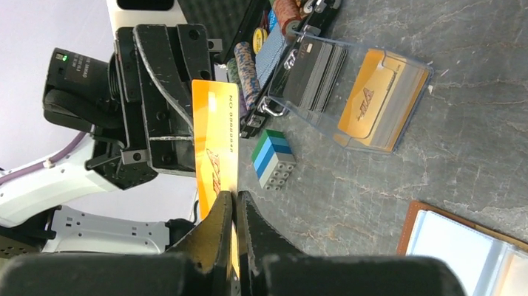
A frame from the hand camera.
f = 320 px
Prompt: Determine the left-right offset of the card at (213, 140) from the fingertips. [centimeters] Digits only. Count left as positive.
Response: +1.0

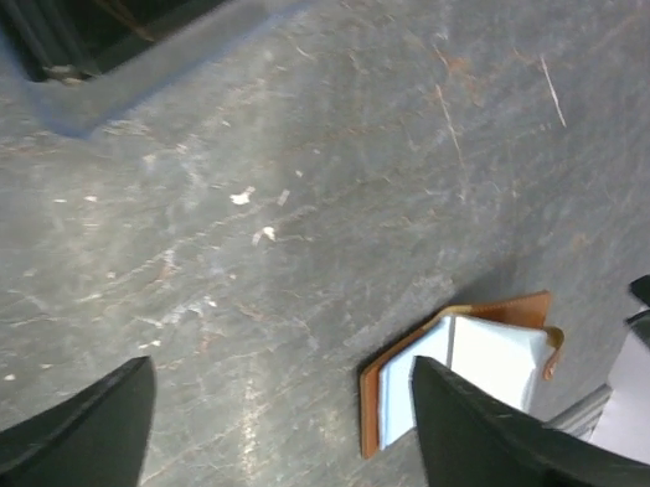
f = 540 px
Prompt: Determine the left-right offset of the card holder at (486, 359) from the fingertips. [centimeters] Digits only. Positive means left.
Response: -15.8

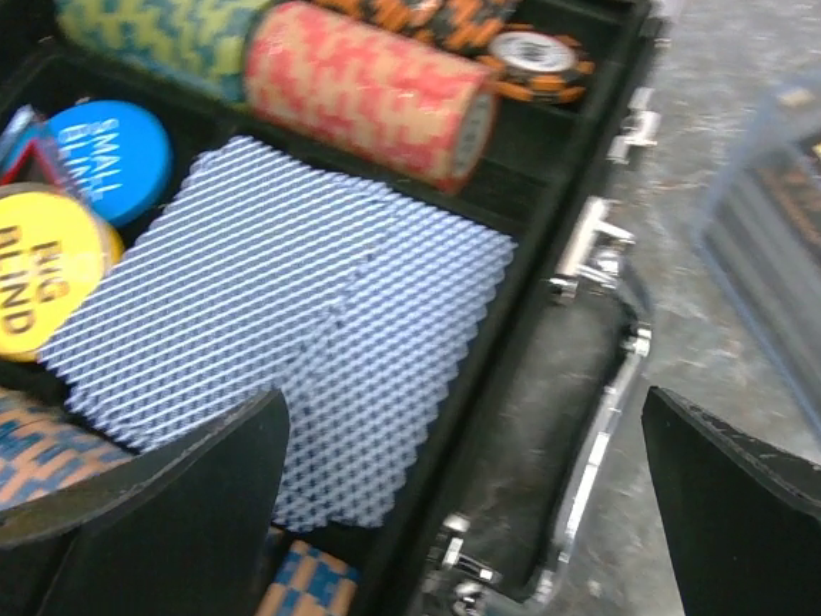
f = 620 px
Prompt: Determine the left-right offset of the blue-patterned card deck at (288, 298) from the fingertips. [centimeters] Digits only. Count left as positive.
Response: +4.9

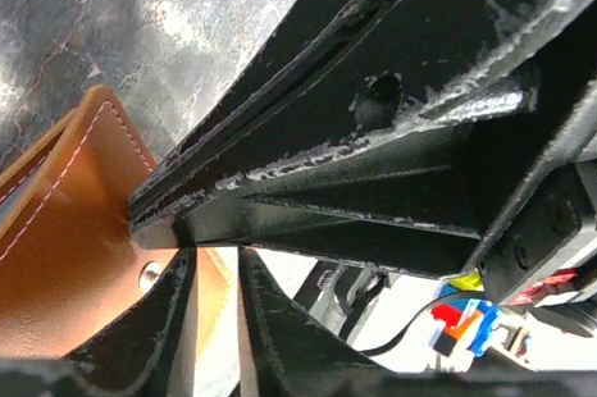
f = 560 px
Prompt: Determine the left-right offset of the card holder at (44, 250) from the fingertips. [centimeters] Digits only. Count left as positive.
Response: +3.7

